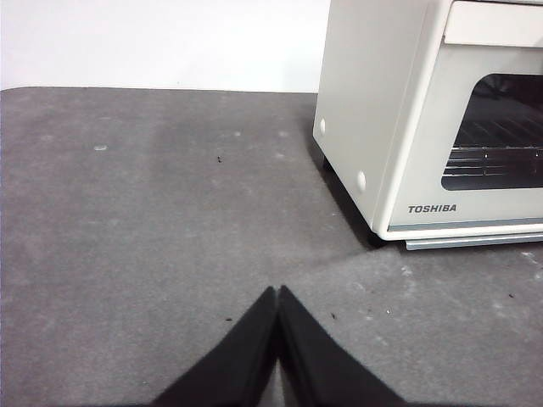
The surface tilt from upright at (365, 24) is 1 deg.
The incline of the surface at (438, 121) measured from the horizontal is 88 deg.
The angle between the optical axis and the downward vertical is 57 deg.
